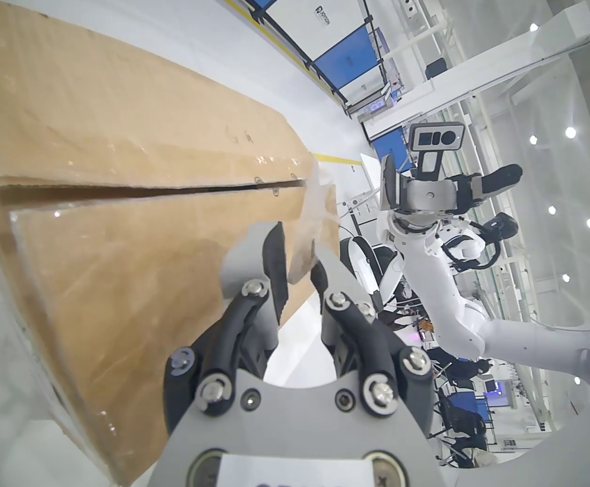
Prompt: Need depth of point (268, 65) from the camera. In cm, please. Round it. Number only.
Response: 231

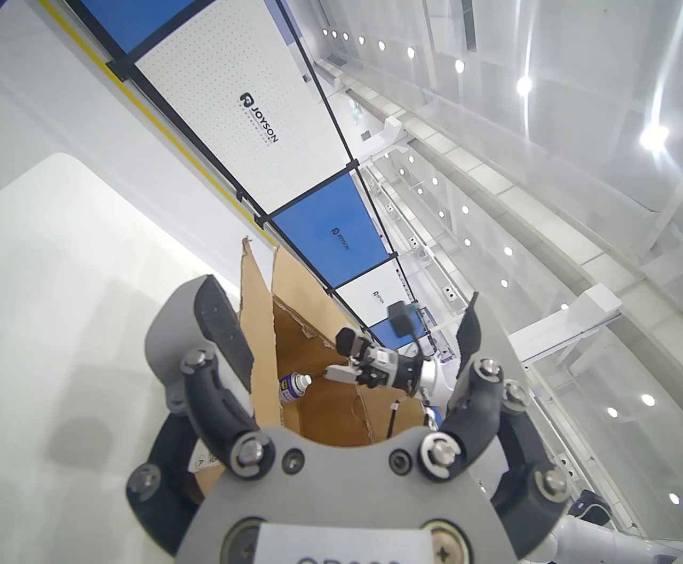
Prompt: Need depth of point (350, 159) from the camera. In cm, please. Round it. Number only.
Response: 244

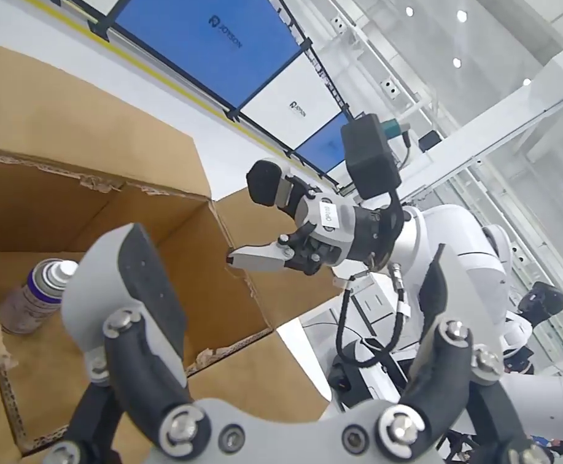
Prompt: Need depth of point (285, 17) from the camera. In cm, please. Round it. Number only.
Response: 253

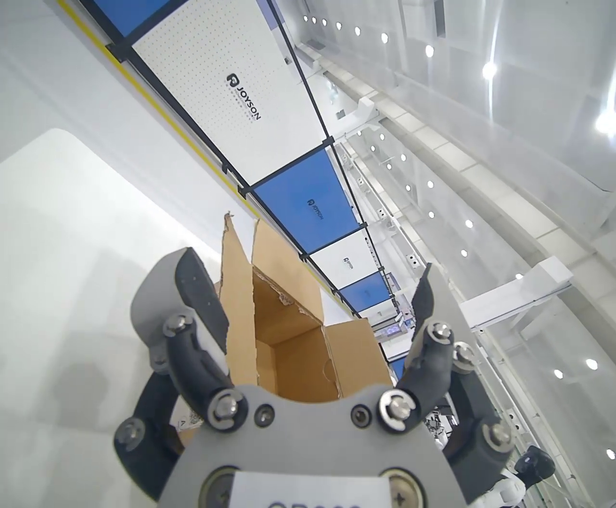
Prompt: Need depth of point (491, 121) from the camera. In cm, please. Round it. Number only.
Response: 429

